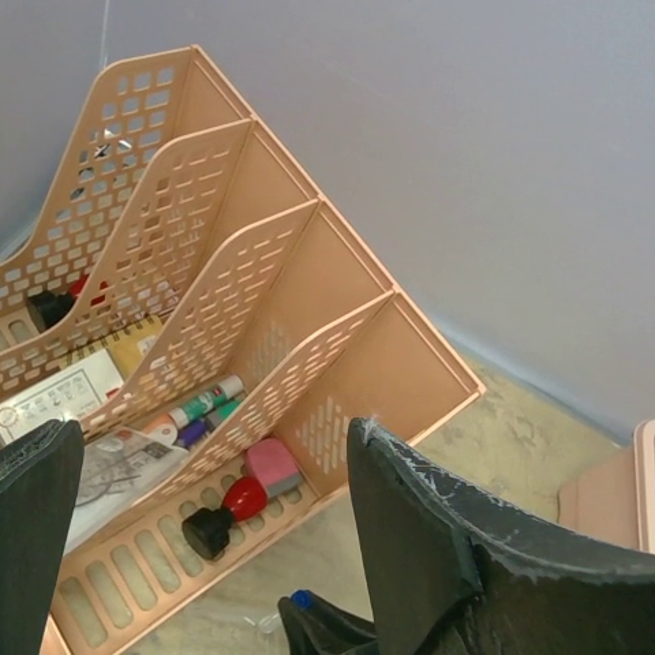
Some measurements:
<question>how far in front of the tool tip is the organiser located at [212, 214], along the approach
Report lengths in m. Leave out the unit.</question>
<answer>0.323</answer>
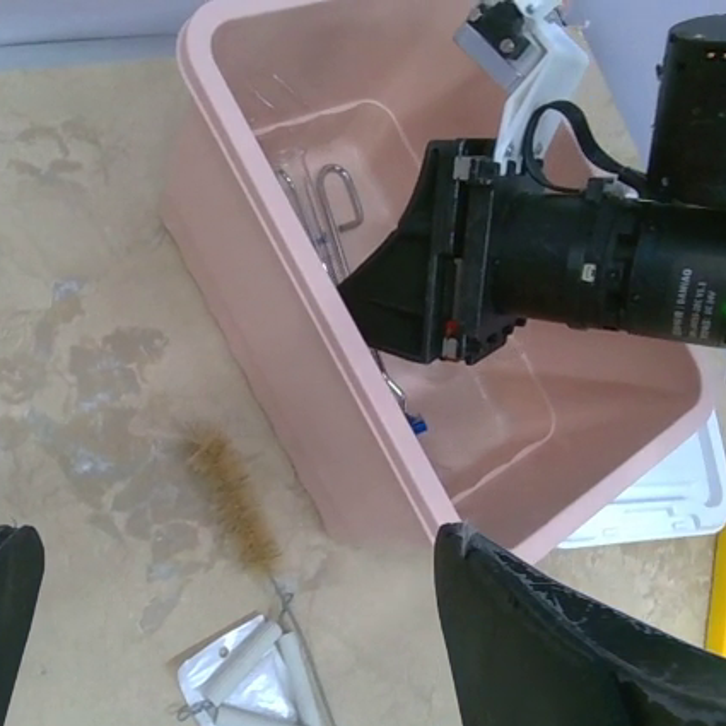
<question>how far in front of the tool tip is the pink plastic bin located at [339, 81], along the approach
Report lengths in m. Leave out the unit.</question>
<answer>0.369</answer>
